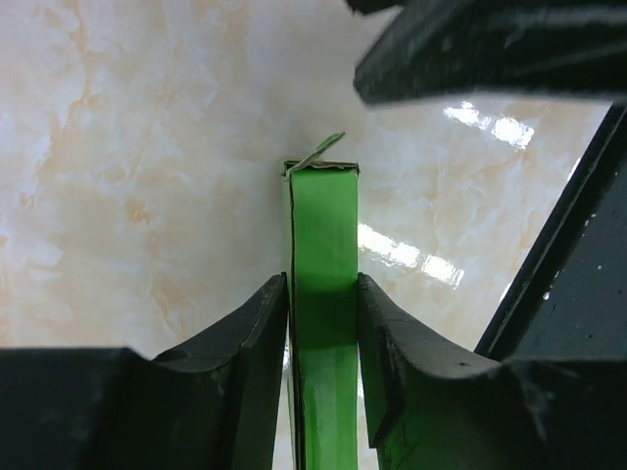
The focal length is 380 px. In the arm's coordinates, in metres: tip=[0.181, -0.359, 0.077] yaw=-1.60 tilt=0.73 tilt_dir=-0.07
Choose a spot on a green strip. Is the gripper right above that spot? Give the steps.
Green strip: at (318, 191)
Spot straight below the gripper: (320, 284)
Error right in the picture ~ -0.001 m
Error up in the picture ~ 0.037 m
Picture right, in the arm's axes = (cos(yaw), sin(yaw)) = (cos(-1.60), sin(-1.60)) = (-0.029, -1.000)
Picture up, in the arm's axes = (-sin(yaw), cos(yaw)) = (1.000, -0.029)
Move = error right * picture right + error up * picture up = -0.001 * (-0.029, -1.000) + 0.037 * (1.000, -0.029) = (0.037, 0.000) m
Target = tip + move = (0.181, -0.359) + (0.037, 0.000) = (0.218, -0.359) m
Length of the move = sqrt(0.037**2 + 0.000**2) = 0.037 m
Lined up (within 0.02 m)? 0.037 >= 0.02, so no
